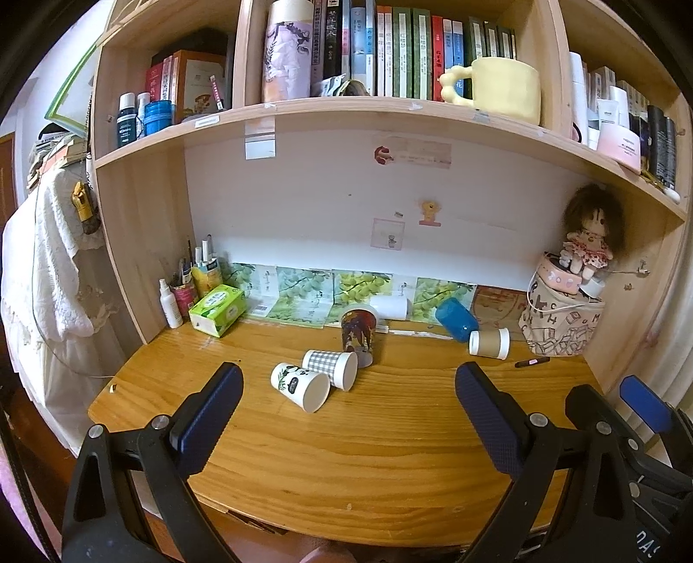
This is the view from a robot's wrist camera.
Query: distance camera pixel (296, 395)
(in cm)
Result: 38.8 cm
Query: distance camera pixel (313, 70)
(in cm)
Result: 30.3 cm
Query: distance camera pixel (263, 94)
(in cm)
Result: 25.4 cm
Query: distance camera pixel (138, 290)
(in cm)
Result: 48.6 cm
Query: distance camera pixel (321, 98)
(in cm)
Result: 22.5 cm
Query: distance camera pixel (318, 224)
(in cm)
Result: 60.9 cm
